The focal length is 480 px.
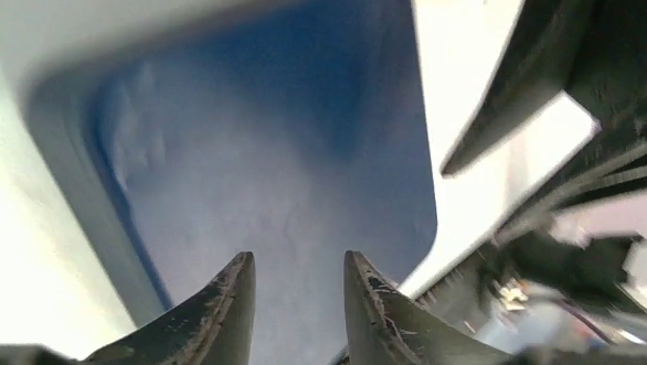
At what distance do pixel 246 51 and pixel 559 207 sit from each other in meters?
0.154

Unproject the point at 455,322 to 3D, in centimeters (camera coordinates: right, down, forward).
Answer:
(14.6, 15.6, 52.6)

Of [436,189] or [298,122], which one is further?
[436,189]

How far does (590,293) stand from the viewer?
1.720 feet

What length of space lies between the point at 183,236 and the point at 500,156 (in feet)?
1.440

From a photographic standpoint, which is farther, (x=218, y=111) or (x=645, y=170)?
(x=645, y=170)

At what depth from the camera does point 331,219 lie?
0.773ft

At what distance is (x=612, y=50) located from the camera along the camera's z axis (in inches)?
8.13

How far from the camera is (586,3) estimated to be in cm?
19.4

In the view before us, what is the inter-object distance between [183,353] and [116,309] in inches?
7.22

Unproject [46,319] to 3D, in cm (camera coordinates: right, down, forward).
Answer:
(-12.5, 6.2, 20.5)

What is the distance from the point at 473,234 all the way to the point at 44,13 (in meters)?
0.454

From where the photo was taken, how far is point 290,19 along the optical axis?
0.628 feet

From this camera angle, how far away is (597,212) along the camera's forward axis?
0.846 meters

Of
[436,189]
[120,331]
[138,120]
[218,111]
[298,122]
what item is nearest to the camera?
[138,120]

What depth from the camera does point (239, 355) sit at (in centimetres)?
10.1

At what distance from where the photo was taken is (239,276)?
0.115 m

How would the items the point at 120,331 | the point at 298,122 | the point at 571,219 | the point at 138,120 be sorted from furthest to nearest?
the point at 571,219
the point at 120,331
the point at 298,122
the point at 138,120

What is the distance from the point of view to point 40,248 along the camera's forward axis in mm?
197

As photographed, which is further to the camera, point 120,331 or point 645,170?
point 120,331

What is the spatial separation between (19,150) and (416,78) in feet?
0.638

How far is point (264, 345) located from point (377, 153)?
11.2 cm

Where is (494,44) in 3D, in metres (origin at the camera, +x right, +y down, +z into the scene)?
(0.161, -0.131, 0.462)
